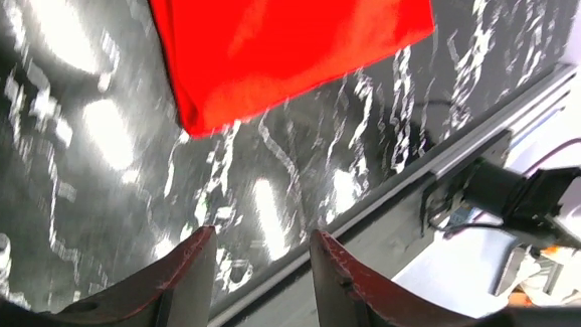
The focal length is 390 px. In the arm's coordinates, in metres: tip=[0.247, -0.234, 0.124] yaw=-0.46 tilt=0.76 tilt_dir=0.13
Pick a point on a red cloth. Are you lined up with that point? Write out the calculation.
Red cloth: pixel (262, 21)
Spot straight below the gripper: (142, 148)
Gap right in the image ≈ 0.075 m
Gap up in the image ≈ 0.067 m
Image right, in the arm's axes = (cos(yaw), sin(yaw)) = (cos(-0.46), sin(-0.46)) = (0.896, -0.444)
Image up, in the arm's axes = (-sin(yaw), cos(yaw)) = (0.444, 0.896)
Move = gap right × image right + gap up × image up = 0.075 × (0.896, -0.444) + 0.067 × (0.444, 0.896) = (0.097, 0.027) m
Goal = tip + move = (0.247, -0.234) + (0.097, 0.027) = (0.344, -0.207) m
Distance to move = √(0.097² + 0.027²) = 0.101 m
Lined up (within 0.02 m)? 0.101 ≥ 0.02, so no
